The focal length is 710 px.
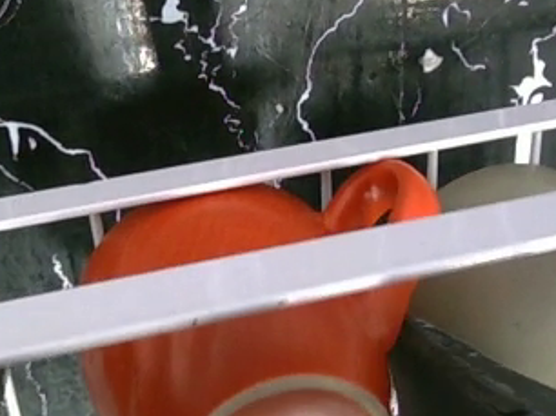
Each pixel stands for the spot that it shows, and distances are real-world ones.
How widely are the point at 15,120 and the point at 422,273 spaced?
0.121m

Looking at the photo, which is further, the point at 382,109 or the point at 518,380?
the point at 382,109

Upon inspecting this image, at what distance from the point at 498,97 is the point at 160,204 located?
12.4 cm

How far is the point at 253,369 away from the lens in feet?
0.356

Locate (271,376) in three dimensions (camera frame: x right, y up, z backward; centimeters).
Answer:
(-0.1, -2.6, -10.8)

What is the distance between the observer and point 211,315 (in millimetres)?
93

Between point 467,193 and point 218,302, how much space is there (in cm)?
8.6

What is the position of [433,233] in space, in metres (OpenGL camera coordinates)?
(0.022, -0.004, -0.106)

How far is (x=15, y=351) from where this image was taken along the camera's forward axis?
86 mm

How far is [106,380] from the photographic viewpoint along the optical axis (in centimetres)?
12.4

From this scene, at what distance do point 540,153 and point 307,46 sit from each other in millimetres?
88

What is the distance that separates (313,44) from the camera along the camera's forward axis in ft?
0.646

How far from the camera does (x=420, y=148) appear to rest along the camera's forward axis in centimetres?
15.3

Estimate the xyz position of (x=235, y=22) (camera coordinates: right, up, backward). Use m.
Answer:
(-0.012, 0.048, -0.188)

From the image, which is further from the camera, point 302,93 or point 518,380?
point 302,93

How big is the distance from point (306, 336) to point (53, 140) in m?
0.102

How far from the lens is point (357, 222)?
0.481ft

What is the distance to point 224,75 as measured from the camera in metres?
0.192

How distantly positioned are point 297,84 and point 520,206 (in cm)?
10.0

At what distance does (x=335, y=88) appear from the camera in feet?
0.667
